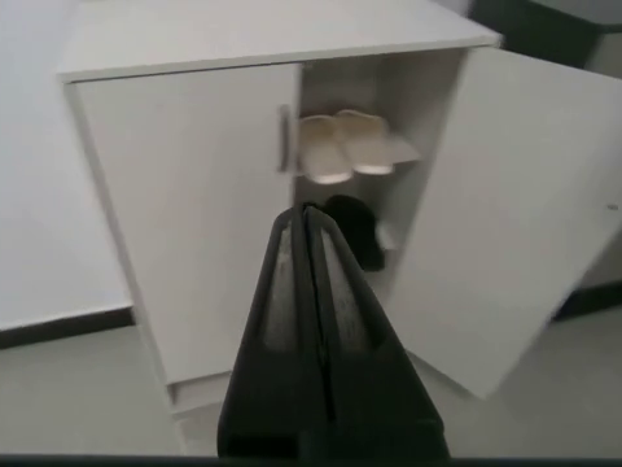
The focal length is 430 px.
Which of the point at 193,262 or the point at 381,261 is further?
the point at 381,261

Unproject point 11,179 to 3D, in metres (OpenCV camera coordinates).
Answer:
(-0.483, -0.087, 0.639)

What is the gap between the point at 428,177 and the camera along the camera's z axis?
61.6 cm

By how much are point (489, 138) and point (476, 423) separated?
2.021 ft

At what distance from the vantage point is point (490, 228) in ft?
1.93

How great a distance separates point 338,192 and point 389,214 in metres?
0.14

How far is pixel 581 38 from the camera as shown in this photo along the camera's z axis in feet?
1.81

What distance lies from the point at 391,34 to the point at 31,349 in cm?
93.3

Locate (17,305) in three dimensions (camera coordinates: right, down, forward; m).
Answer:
(-0.598, 0.146, 0.805)

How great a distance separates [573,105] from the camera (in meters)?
0.46

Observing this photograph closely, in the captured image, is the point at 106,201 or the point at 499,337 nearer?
the point at 106,201

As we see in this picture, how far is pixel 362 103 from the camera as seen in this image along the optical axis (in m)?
0.76

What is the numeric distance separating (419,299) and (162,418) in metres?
0.54

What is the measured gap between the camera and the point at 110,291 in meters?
0.86

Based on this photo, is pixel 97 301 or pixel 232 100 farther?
pixel 97 301

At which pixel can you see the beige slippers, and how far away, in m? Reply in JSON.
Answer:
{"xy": [349, 143], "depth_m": 0.620}

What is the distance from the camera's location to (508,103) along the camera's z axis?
1.629ft

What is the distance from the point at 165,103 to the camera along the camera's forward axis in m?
0.39
